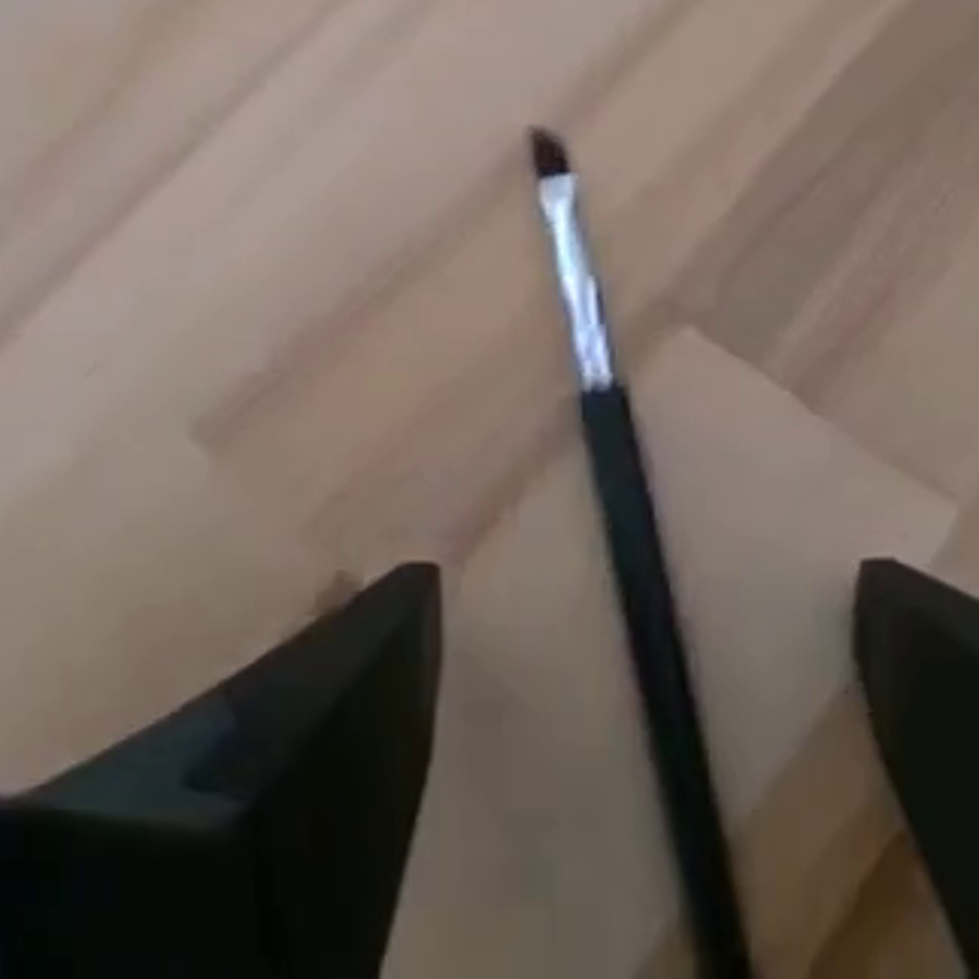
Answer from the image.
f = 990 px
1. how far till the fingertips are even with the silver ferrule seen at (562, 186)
around 4.5 centimeters
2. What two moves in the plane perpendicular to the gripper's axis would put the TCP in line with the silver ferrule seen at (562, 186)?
left by 1.1 centimeters, up by 4.2 centimeters
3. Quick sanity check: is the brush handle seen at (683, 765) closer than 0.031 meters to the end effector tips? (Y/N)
Y
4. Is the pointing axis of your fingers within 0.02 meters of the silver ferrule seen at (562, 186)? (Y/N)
N
